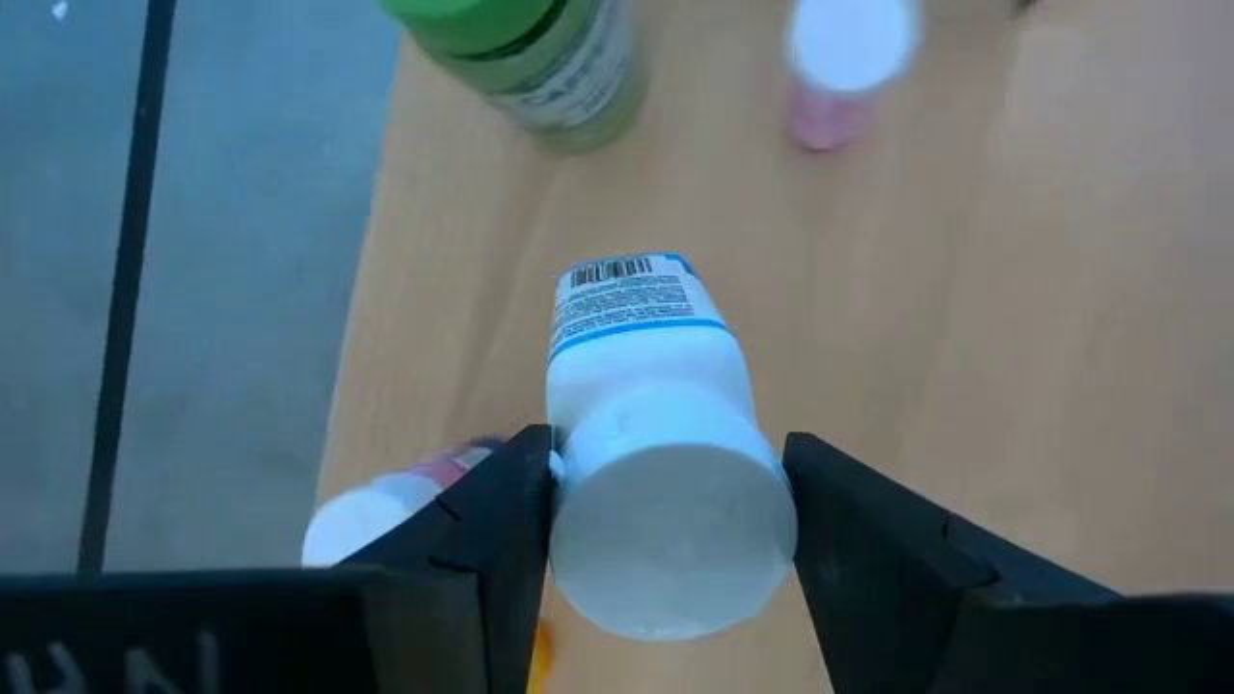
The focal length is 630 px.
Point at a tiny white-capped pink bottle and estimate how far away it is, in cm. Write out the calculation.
Position in the image: (851, 37)
Edge pixels: (791, 75), (899, 75)
Span in pixels = 899 - 791 = 108 px
Actual span ~ 2.4 cm
Distance from the camera = focal length * actual span / span in pixels = 630 * 2.4 / 108 = 14.0 cm
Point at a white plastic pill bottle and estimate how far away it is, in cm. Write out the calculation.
Position in the image: (675, 521)
Edge pixels: (555, 449), (767, 443)
Span in pixels = sqrt((767 - 555)**2 + (449 - 443)**2) = 212 px
Actual span ~ 3.2 cm
Distance from the camera = focal length * actual span / span in pixels = 630 * 3.2 / 212 = 9.5 cm
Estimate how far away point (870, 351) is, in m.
0.200
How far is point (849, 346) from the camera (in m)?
0.201
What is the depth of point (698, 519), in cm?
9.0
